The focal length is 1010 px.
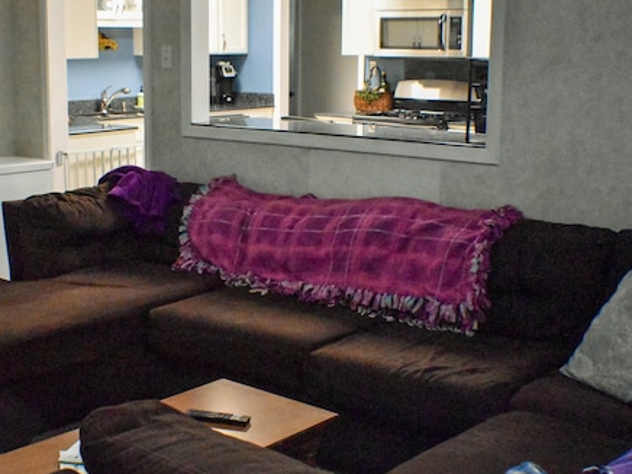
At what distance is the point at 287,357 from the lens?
3.39 metres

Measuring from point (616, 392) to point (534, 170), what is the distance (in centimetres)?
114

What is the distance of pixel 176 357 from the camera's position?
3.77 metres

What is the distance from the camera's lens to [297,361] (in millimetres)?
3373

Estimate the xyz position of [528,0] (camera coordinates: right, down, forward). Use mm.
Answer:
(773, -861, 3725)

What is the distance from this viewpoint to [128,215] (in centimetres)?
448

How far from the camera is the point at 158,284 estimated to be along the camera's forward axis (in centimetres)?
411

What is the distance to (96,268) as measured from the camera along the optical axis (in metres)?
4.39

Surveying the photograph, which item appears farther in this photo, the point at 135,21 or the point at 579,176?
the point at 135,21

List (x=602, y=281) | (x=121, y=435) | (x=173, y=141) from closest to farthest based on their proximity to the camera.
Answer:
(x=121, y=435) → (x=602, y=281) → (x=173, y=141)

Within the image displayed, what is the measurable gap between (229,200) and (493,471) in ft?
7.31

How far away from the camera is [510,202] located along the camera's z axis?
3.85 m

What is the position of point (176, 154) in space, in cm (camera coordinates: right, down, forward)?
(-70, -41, 499)

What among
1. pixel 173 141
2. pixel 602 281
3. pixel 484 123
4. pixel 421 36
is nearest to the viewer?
pixel 602 281

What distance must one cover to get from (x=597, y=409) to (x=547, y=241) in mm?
776

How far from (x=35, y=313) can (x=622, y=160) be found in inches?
85.9

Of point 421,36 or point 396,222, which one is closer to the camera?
point 396,222

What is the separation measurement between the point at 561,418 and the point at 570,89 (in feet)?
4.43

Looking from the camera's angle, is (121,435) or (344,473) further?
(344,473)

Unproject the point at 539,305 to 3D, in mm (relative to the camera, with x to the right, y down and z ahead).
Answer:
(751, 229, 3414)

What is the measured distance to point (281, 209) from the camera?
4.18m

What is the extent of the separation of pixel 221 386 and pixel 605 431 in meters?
1.13

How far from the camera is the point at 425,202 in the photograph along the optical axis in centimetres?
393
